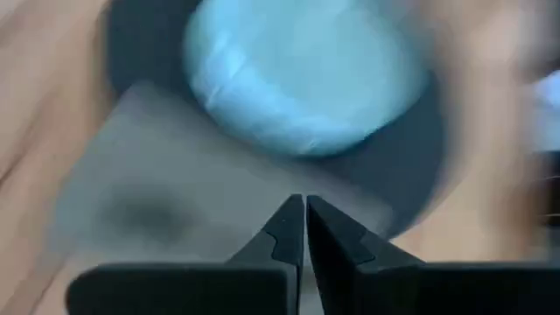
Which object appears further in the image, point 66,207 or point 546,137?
point 546,137

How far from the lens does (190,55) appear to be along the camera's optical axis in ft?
0.75

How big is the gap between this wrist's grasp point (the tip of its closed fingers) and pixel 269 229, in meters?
0.04

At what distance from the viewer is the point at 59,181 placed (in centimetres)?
19.6

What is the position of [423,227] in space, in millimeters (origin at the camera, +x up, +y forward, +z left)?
(-58, 244, -122)

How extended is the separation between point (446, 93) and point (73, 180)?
1.084 ft

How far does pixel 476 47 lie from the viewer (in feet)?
1.00

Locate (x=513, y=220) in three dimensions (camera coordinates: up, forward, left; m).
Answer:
(-0.056, 0.265, -0.218)

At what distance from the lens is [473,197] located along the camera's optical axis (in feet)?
0.86

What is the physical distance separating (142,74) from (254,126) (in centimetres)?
9.7

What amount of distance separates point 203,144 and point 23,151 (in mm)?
123

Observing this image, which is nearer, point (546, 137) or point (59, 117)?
point (59, 117)

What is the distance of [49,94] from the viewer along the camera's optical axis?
20.8cm

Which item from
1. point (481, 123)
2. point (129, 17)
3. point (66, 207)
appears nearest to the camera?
point (66, 207)

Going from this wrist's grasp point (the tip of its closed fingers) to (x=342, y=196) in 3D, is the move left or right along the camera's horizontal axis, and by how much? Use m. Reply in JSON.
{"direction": "right", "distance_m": 0.039}

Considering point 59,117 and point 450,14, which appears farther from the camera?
point 450,14

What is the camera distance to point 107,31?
8.95 inches

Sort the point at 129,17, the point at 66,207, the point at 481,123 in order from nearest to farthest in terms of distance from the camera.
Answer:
the point at 66,207
the point at 129,17
the point at 481,123

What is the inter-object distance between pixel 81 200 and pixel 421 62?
314mm

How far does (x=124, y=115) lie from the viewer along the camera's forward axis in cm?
20.8

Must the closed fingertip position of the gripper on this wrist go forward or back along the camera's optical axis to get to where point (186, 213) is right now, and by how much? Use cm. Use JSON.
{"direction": "forward", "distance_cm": 9.3}

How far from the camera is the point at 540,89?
12.16 inches

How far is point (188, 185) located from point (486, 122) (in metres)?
0.29

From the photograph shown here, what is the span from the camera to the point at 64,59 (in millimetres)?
216

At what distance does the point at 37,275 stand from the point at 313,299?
186 millimetres

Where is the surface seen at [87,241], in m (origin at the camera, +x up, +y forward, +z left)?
(-0.054, 0.189, 0.132)

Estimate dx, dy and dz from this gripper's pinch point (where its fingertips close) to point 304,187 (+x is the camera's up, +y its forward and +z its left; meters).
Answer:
(-0.003, 0.116, -0.007)
